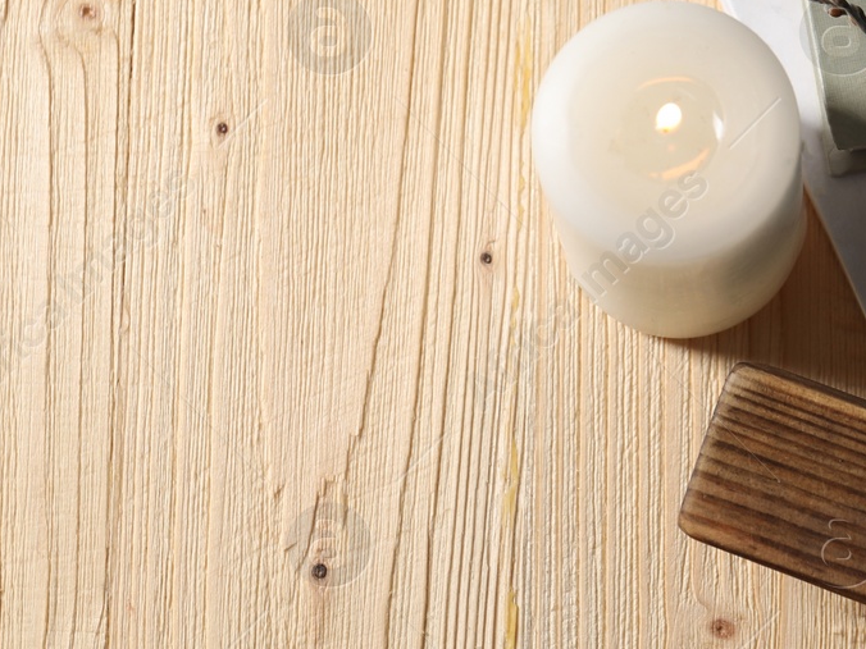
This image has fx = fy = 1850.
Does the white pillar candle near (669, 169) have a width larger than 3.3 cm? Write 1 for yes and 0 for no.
1
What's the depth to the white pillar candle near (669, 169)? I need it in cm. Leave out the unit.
45.7
